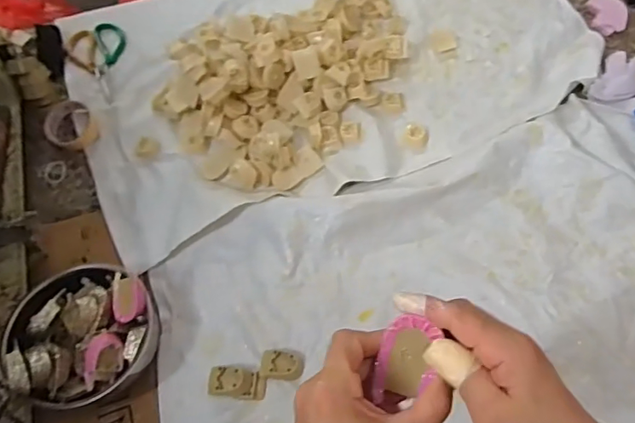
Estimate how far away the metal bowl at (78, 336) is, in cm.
68.2
